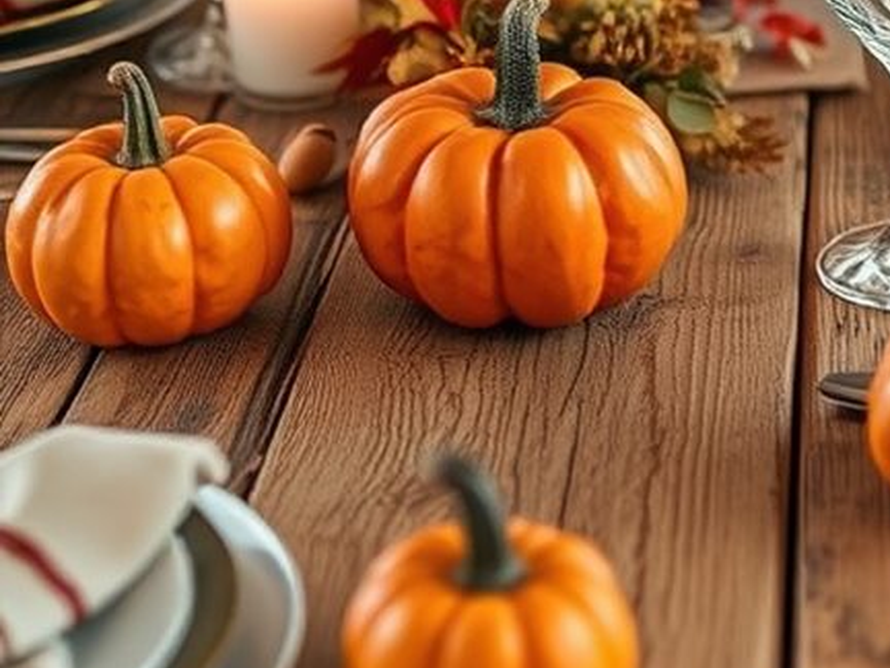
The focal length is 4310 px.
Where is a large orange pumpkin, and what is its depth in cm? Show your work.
Position in the image: (516, 188)
Edge pixels: (349, 188), (685, 184)
Size in pixels = √((685 - 349)² + (188 - 184)²) = 336 px
True size ≈ 11.0 cm
Distance from the camera = focal length · true size / size in pixels = 4310 · 11.0 / 336 = 141.1 cm
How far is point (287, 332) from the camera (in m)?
1.443
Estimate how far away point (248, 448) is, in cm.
137.0
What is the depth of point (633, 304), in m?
1.452
